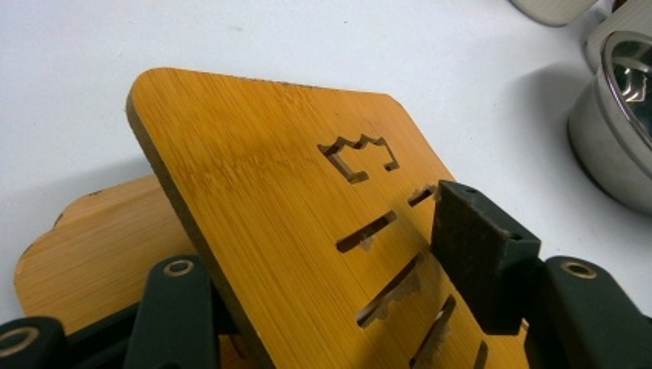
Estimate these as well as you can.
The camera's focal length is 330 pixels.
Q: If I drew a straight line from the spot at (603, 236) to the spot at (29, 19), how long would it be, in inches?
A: Somewhere around 12.0 inches.
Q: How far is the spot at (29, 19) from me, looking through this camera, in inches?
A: 5.4 inches from the camera.
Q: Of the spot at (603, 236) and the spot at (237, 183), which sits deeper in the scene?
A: My answer is the spot at (603, 236).
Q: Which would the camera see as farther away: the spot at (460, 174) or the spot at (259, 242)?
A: The spot at (460, 174).
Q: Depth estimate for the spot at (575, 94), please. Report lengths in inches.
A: I'd estimate 9.8 inches.
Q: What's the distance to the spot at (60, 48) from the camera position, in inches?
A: I'd estimate 5.3 inches.
